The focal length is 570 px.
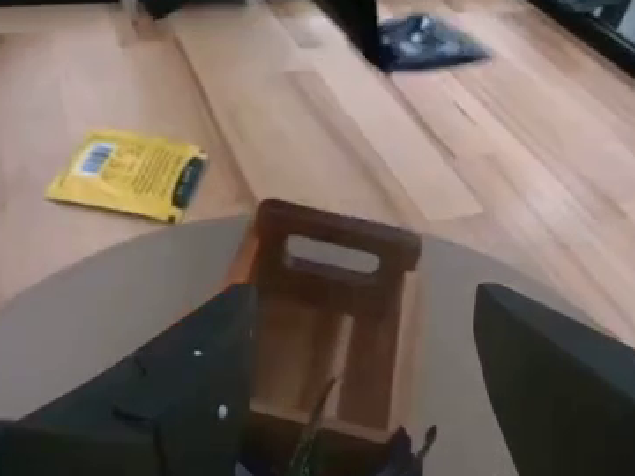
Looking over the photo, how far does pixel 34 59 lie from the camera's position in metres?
0.398

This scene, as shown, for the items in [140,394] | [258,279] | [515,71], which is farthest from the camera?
[515,71]

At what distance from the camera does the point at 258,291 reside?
26.0 centimetres

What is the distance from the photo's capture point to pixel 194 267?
0.950 feet

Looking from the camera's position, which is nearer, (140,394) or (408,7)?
(140,394)

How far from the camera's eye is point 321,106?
409 millimetres

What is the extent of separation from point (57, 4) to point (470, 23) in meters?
0.371

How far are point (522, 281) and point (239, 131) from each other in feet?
0.652

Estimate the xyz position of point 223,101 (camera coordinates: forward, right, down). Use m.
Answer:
(0.396, -0.066, -0.096)

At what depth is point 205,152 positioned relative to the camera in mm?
356

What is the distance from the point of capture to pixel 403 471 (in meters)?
0.160

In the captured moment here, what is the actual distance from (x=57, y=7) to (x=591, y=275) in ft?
1.442

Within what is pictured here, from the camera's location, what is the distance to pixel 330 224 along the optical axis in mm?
232

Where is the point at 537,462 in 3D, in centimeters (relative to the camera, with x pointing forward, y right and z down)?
(8.6, 3.2, 3.3)

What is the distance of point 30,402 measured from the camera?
0.760ft

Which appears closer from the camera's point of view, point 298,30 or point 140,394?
point 140,394

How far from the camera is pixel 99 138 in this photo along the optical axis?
1.131 ft

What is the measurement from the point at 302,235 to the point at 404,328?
0.056 metres

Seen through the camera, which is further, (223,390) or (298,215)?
(298,215)

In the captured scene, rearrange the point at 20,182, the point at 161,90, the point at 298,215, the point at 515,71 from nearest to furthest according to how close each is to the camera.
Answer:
the point at 298,215
the point at 20,182
the point at 161,90
the point at 515,71

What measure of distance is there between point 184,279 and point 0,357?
3.34 inches

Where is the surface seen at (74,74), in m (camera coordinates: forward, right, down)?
(0.392, -0.169, -0.114)
